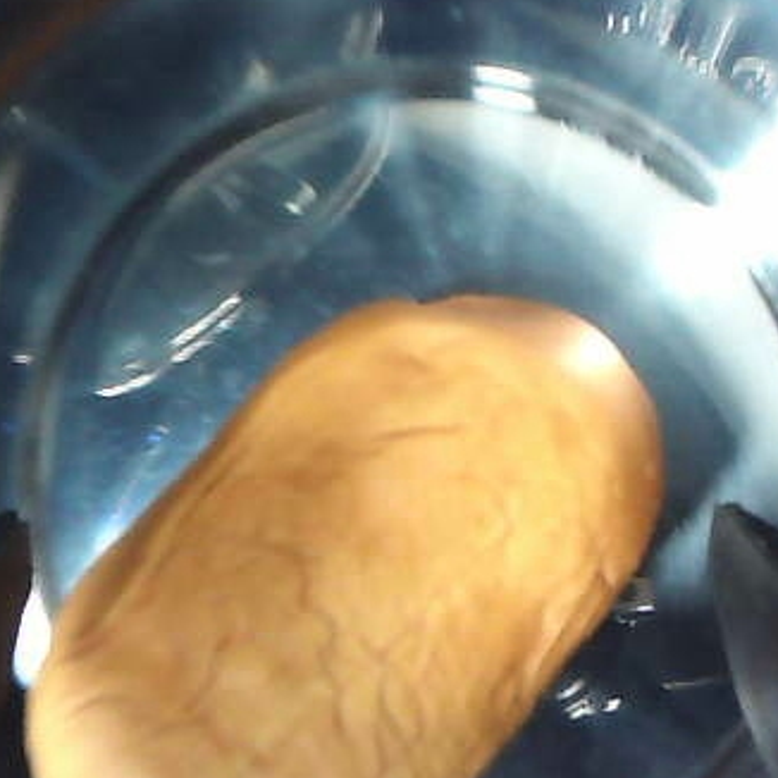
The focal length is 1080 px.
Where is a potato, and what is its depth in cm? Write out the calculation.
Pixel: (332, 621)
Endpoints: (195, 463), (499, 745)
Size in the image = √((499 − 195)² + (745 − 463)²) = 415 px
Actual size ≈ 4.5 cm
Depth = focal length × actual size / size in the image = 1080 × 4.5 / 415 = 11.7 cm
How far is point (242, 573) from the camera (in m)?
0.112
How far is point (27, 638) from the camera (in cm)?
16.6
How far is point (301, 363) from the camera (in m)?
0.118
